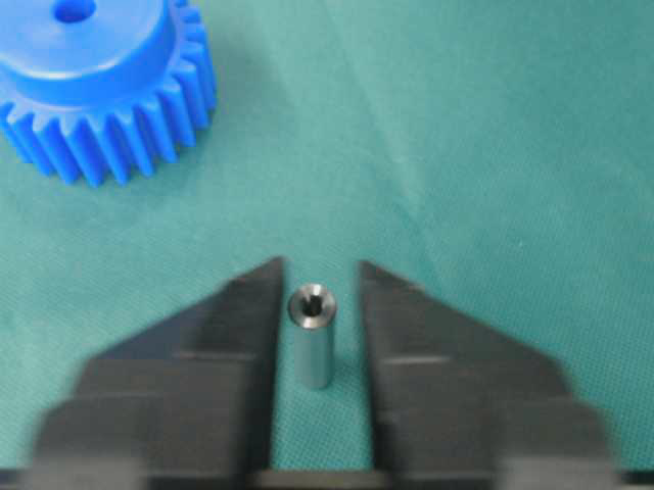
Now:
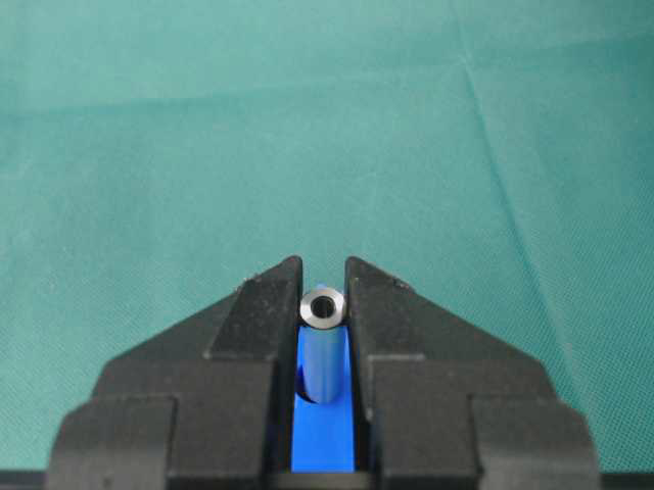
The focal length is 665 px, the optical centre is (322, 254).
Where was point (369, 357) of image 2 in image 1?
on the gripper
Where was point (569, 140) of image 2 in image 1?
out of view
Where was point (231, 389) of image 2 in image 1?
on the gripper
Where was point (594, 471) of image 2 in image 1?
on the gripper
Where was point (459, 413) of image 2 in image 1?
on the gripper
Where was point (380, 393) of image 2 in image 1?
on the gripper
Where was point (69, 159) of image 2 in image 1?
out of view
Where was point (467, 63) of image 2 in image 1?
out of view
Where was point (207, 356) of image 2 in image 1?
on the gripper
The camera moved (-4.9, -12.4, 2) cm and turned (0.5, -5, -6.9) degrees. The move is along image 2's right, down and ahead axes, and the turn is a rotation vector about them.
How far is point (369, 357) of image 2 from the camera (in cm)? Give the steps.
Match in image 1: it moves with the camera, so can't triangulate
Depth by eye ~ 10.3 cm
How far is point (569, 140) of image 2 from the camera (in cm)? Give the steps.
Match in image 1: out of view, so can't triangulate
Depth by eye ~ 29.9 cm
